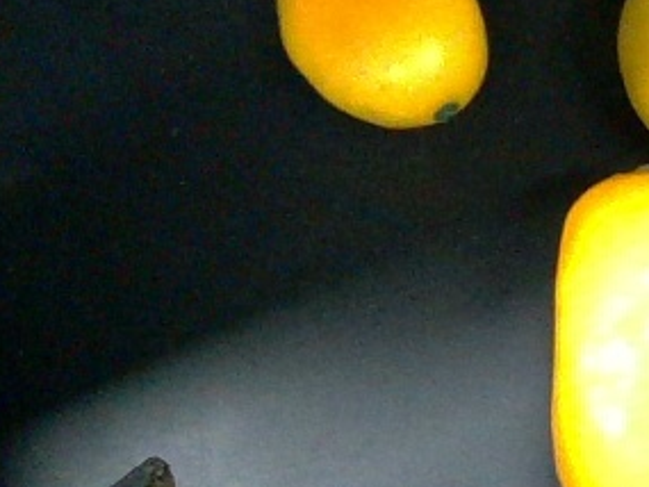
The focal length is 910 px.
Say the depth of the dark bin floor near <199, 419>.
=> 30.8cm.
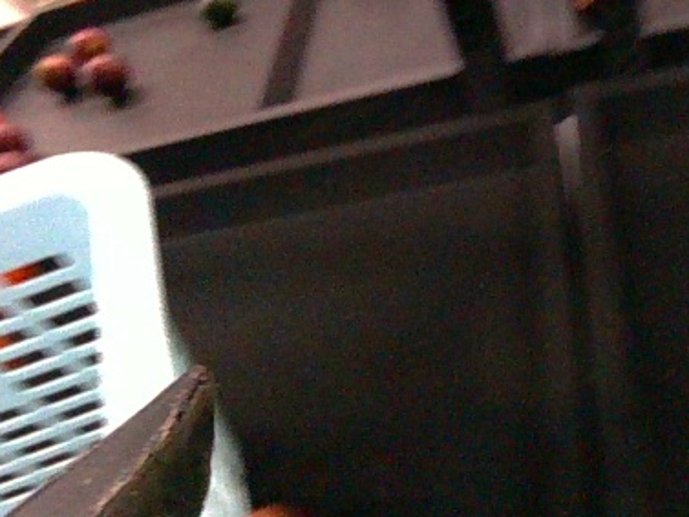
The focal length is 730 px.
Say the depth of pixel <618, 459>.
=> 47.0cm.
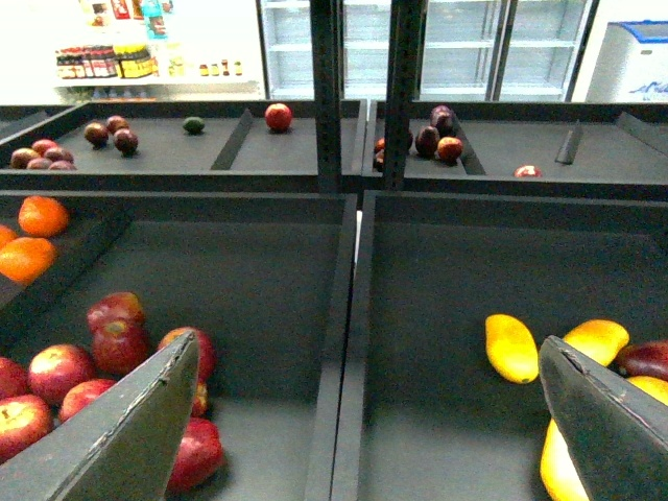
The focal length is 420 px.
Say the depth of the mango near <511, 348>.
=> 57.8cm.
